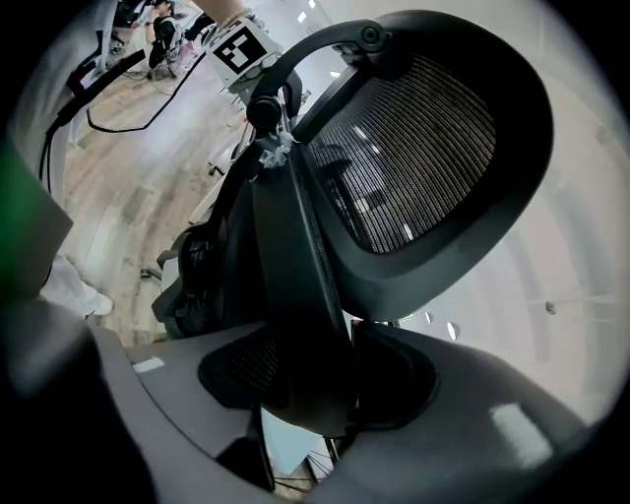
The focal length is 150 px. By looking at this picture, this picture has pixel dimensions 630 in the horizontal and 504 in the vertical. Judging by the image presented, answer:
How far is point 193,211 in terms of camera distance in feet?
3.162

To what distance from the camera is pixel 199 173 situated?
3.541ft

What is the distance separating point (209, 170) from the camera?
1.196 m

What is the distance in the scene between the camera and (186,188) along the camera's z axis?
93.7 cm

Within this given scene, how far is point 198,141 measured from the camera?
112.0 centimetres

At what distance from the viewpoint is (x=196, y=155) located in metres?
1.080

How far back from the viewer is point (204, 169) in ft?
3.739

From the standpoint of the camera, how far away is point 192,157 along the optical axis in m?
1.035

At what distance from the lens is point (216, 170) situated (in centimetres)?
121.4
